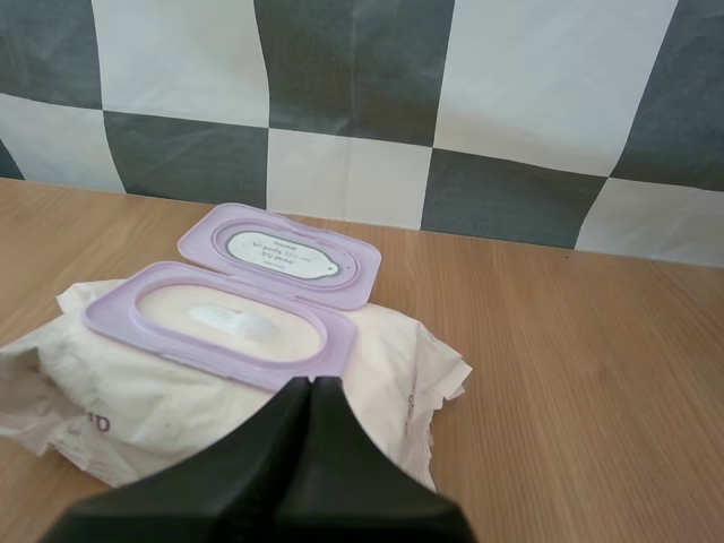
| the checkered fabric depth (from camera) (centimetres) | 36.0 |
